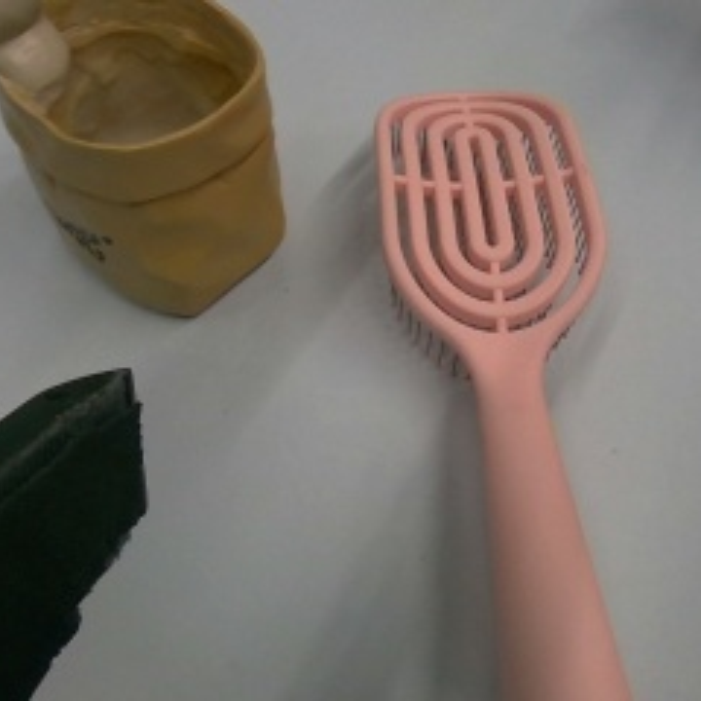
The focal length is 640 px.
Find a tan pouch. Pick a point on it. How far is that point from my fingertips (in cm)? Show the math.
Where the fingertips would meet: pixel (448, 392), depth ≈ 11.4 cm
Tan pouch: pixel (147, 147), depth ≈ 15.7 cm
Forward = object depth − fingertip depth = 15.7 − 11.4 = 4.3 cm
Right of the fingertips ≈ -7.1 cm
Down from the fingertips ≈ -5.8 cm
Total distance = √(forward² + right² + down²) = √(4.3² + (-7.1)² + (-5.8)²) = 10.1 cm
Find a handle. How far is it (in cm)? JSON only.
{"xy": [559, 664], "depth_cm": 14.1}
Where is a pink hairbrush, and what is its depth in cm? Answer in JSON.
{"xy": [492, 208], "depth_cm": 21.4}
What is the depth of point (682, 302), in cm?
24.2
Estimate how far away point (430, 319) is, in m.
0.196
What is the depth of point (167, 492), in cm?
19.2
